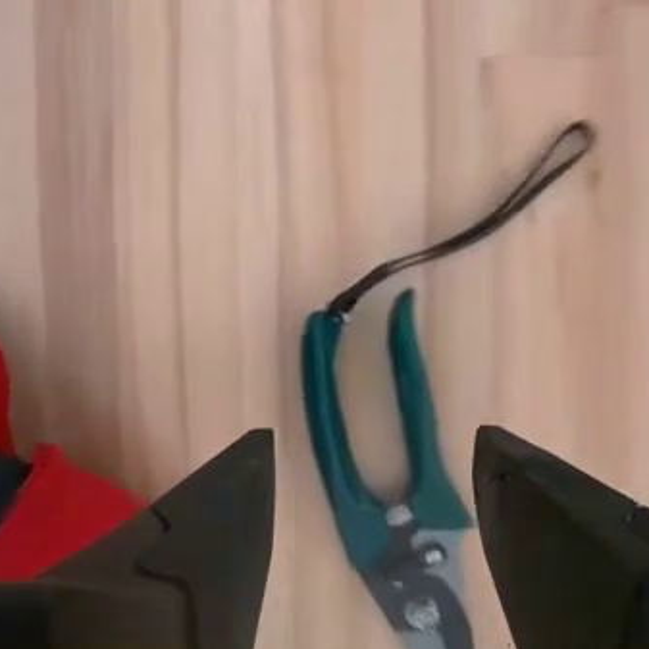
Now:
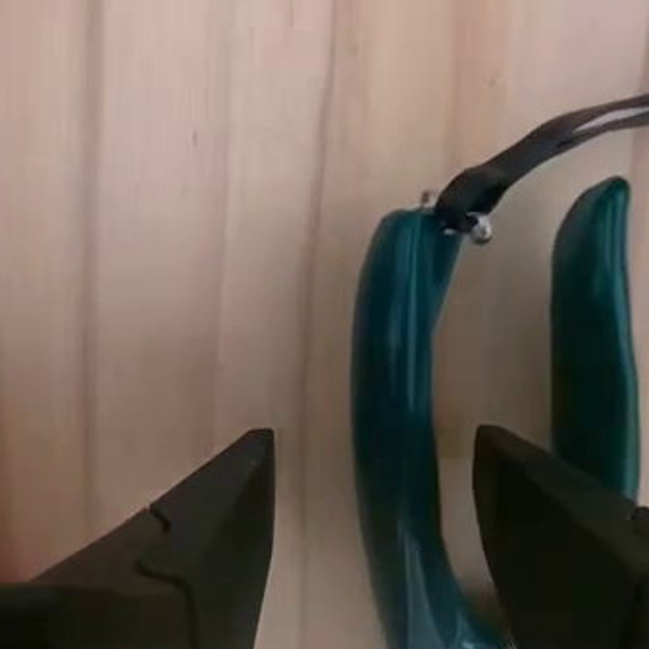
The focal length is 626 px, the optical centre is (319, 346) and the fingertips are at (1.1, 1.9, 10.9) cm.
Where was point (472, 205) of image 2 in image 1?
[342, 308]
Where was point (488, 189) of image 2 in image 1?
[348, 301]
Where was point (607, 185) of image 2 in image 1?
[404, 292]
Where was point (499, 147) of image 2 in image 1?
[358, 271]
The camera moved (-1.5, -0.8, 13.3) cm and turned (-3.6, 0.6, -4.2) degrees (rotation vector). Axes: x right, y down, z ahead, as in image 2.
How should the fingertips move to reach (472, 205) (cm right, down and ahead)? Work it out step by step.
Same point in image 1: (342, 308)
Lens distortion: small
Without the rotation = (342, 308) rotated by (3.6, -0.6, 4.2) degrees = (340, 270)
Parallax in x = 340 - 472 = -132 px
Pixels from centre = 340 - 319 = 21 px
Depth = (focal length · move right - pixels from centre · move ahead) / parallax = (626 · (-1.5) - 21 · 13.3) / (-132) = (-939 - 279.3) / (-132) = -1218.3 / (-132) = 9.2 cm
Right of the camera = (x - centre x) · depth / focal length = (472 - 319) · 9.2 / 626 = 2.2 cm
Down from the camera = (y - centre y) · depth / focal length = (205 - 346) · 9.2 / 626 = -2.1 cm
Offset = (right, down, depth) - fingertips = (2.2, -2.1, 9.2) - (1.1, 1.9, 10.9) = (1.1, -4.0, -1.7) cm
Would the fingertips close on that exact spot? no
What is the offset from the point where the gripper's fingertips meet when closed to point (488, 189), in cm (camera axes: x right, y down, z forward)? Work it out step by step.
Same point in image 1: (348, 301)
Lens distortion: small
Without the rotation = (348, 301) rotated by (3.6, -0.6, 4.2) degrees = (346, 263)
Parallax in x = 346 - 488 = -142 px
Pixels from centre = 346 - 319 = 27 px
Depth = (focal length · move right - pixels from centre · move ahead) / parallax = (626 · (-1.5) - 27 · 13.3) / (-142) = (-939 - 359.1) / (-142) = -1298.1 / (-142) = 9.1 cm
Right of the camera = (x - centre x) · depth / focal length = (488 - 319) · 9.1 / 626 = 2.5 cm
Down from the camera = (y - centre y) · depth / focal length = (189 - 346) · 9.1 / 626 = -2.3 cm
Offset = (right, down, depth) - fingertips = (2.5, -2.3, 9.1) - (1.1, 1.9, 10.9) = (1.4, -4.2, -1.8) cm
Would the fingertips close on that exact spot? no
